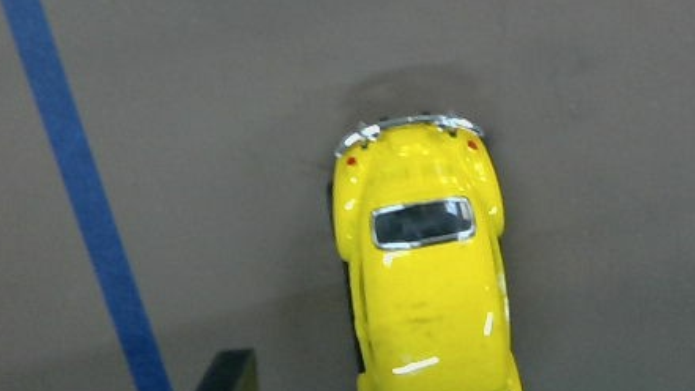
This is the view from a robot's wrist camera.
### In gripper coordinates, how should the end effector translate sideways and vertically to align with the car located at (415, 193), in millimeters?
left 14 millimeters, up 33 millimeters

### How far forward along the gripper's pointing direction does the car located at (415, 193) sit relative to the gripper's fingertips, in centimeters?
2.7 centimeters

